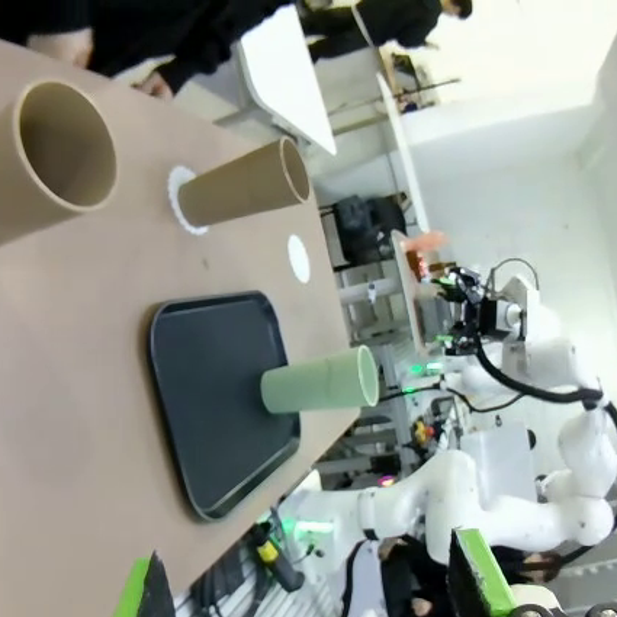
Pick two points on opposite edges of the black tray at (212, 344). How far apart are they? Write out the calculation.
True span ≈ 25.7 cm
Edge pixels: (203, 300), (249, 490)
Span in the image = √((249 - 203)² + (490 - 300)²) = 195 px
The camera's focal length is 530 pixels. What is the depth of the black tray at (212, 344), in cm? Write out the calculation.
Depth = focal length × true span / span in the image = 530 × 25.7 / 195 = 69.9 cm
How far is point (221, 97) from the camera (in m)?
2.897
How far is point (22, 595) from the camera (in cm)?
34.9
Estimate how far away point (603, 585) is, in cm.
340.6
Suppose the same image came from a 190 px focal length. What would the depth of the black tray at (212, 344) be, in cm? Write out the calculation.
Depth = focal length × true span / span in the image = 190 × 25.7 / 195 = 25.0 cm
